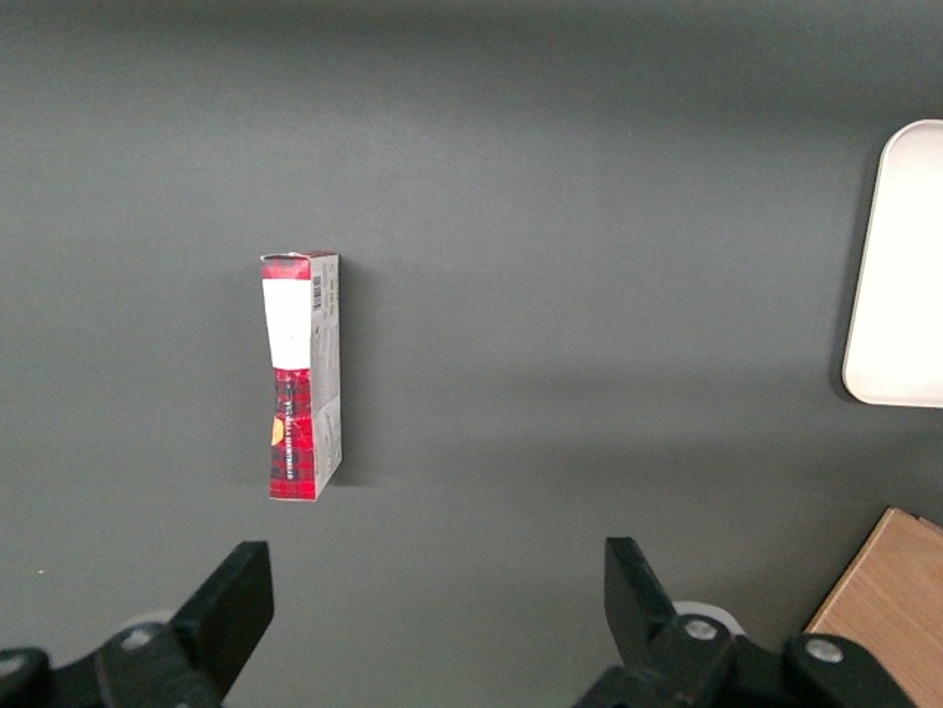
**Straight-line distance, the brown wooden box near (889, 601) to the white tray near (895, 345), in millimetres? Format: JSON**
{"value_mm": 244}

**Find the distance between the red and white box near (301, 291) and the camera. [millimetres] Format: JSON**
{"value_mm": 434}

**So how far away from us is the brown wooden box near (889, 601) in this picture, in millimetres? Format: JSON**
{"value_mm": 543}

